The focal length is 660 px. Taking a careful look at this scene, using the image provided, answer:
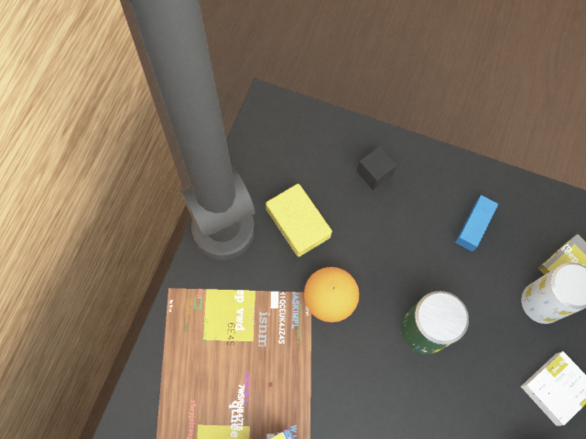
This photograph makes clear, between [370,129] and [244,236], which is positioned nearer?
[244,236]

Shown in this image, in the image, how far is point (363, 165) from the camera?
105.8cm

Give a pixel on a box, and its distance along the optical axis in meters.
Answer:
(559,389), 0.967 meters

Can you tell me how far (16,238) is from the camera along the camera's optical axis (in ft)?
3.41

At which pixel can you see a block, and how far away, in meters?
[476,223], 1.047 meters

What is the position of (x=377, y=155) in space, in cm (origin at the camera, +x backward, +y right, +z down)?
(-106.4, 13.6, -10.2)

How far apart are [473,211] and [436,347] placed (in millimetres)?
242

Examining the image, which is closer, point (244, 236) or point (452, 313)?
point (452, 313)

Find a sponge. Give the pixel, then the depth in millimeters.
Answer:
[298,220], 1030 millimeters

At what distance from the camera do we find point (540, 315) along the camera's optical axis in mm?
991

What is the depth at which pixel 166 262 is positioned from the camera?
194.0 cm

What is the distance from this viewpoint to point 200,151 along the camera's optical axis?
740mm

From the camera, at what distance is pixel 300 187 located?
3.439 feet

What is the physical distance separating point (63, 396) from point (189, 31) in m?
1.21

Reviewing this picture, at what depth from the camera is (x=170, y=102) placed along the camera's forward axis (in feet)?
2.15

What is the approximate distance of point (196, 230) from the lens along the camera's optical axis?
1021mm

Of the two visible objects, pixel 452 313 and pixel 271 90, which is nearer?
pixel 452 313

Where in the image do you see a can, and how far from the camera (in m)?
(560, 293), 0.917 m

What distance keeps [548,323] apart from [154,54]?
737 millimetres

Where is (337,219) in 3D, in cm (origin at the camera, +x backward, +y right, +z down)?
(-107.1, 7.2, -0.1)

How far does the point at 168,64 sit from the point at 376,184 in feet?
1.78
